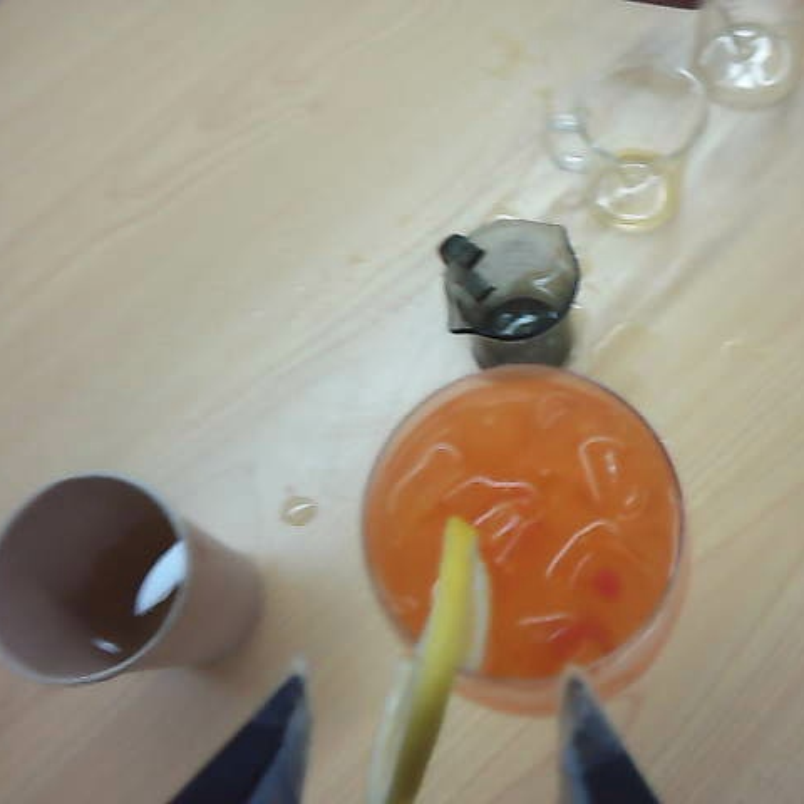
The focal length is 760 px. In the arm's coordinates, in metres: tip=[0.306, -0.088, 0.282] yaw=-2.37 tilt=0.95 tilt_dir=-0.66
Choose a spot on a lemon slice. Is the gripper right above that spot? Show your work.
Lemon slice: at (449, 645)
Spot straight below the gripper: (513, 727)
Offset right in the image ≈ -0.003 m
Offset up in the image ≈ 0.010 m
Image right, in the arm's axes = (cos(yaw), sin(yaw)) = (cos(-2.37), sin(-2.37)) = (-0.717, -0.697)
Image up, in the arm's axes = (-sin(yaw), cos(yaw)) = (0.697, -0.717)
Move = offset right · image right + offset up · image up = -0.003 · (-0.717, -0.697) + 0.010 · (0.697, -0.717) = (0.009, -0.005) m
New position = tip + move = (0.306, -0.088) + (0.009, -0.005) = (0.315, -0.093) m
Length of the move = √(0.009² + (-0.005)²) = 0.010 m
Lined up (within 0.02 m)? 0.010 < 0.02, so yes
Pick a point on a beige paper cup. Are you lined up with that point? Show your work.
Beige paper cup: at (103, 587)
Spot straight below the gripper: (513, 727)
Offset right in the image ≈ -0.196 m
Offset up in the image ≈ 0.054 m
Image right, in the arm's axes = (cos(yaw), sin(yaw)) = (cos(-2.37), sin(-2.37)) = (-0.717, -0.697)
Image up, in the arm's axes = (-sin(yaw), cos(yaw)) = (0.697, -0.717)
Move = offset right · image right + offset up · image up = -0.196 · (-0.717, -0.697) + 0.054 · (0.697, -0.717) = (0.178, 0.098) m
New position = tip + move = (0.306, -0.088) + (0.178, 0.098) = (0.484, 0.010) m
Length of the move = √(0.178² + 0.098²) = 0.203 m
Lined up (within 0.02 m)? 0.203 ≥ 0.02, so no
